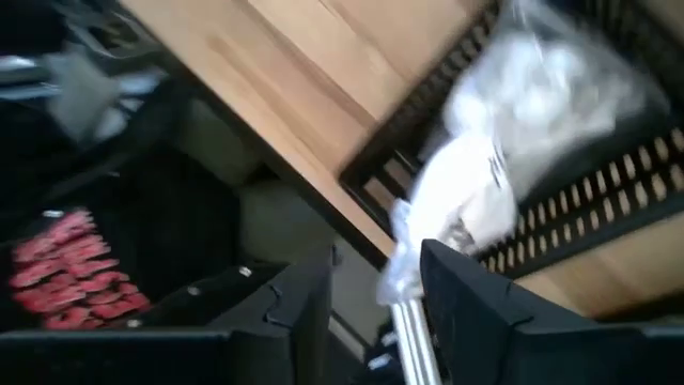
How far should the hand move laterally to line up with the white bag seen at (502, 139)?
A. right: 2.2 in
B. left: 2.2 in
A. right: 2.2 in
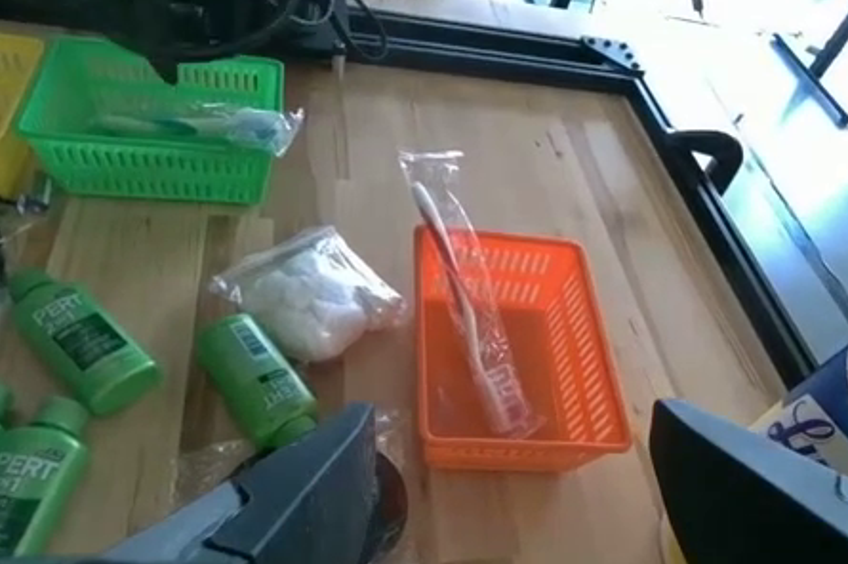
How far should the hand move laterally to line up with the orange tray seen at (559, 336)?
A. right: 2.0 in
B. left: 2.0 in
A. right: 2.0 in
